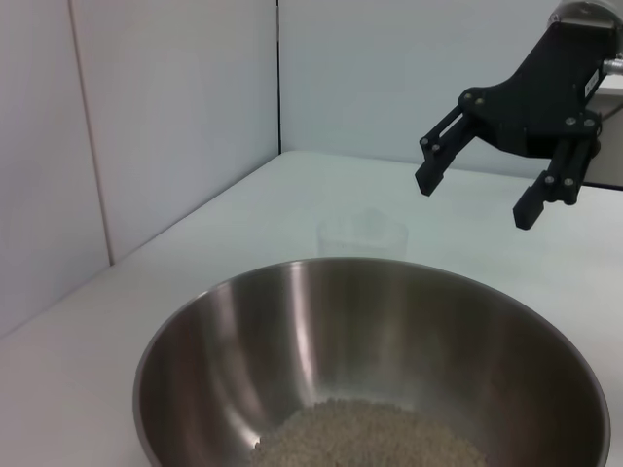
Straight-line distance, the spot at (495, 163) to the spot at (514, 23), in millimeters? Answer: Best guess: 176 mm.
Depth to the spot at (531, 251), please. Measure in millimeters. Answer: Its depth is about 588 mm.
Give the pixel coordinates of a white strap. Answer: No white strap in view, so I can't say.
what depth is the cup at
Measure in millimeters. Answer: Roughly 622 mm.
